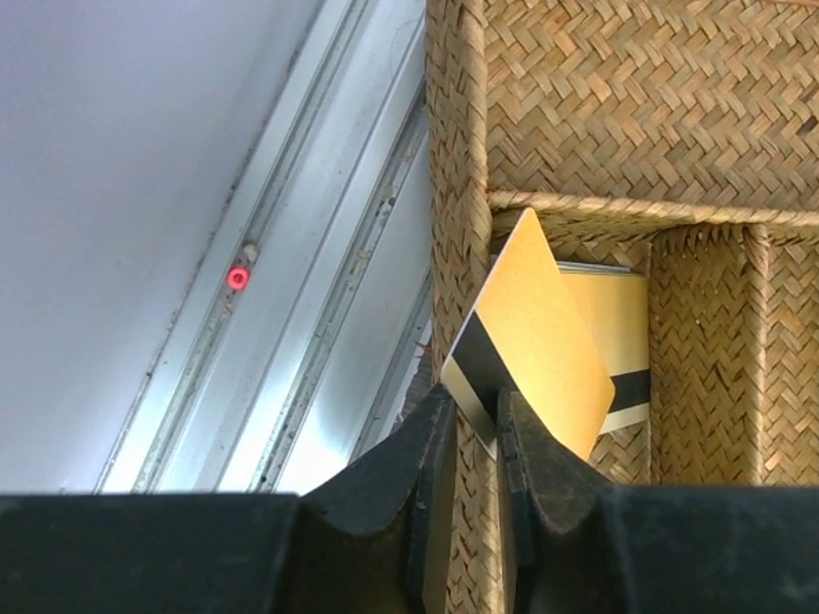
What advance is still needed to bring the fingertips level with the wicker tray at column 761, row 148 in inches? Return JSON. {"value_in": 5.1}
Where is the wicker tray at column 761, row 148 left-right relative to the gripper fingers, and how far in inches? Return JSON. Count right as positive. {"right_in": 4.6}
